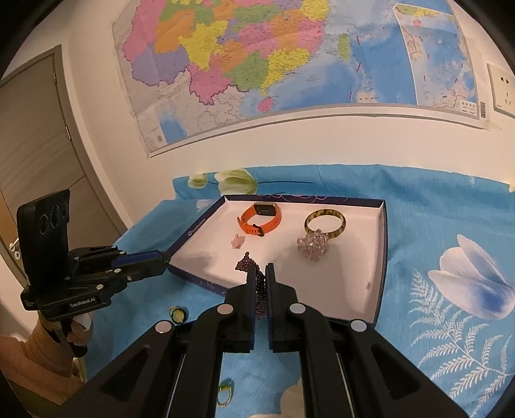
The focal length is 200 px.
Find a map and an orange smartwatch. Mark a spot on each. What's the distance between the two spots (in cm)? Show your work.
Map: pixel (202, 66), depth ~ 31.9 cm
Orange smartwatch: pixel (265, 209), depth ~ 33.3 cm
Difference across the image ~ 34.8 cm
Depth difference = 33.3 - 31.9 = 1.4 cm
Straight-line distance = sqrt(difference across the image**2 + depth difference**2) = sqrt(34.8**2 + 1.4**2) = 34.8 cm
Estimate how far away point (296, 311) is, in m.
0.07
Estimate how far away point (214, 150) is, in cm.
46.5
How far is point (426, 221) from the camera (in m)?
0.21
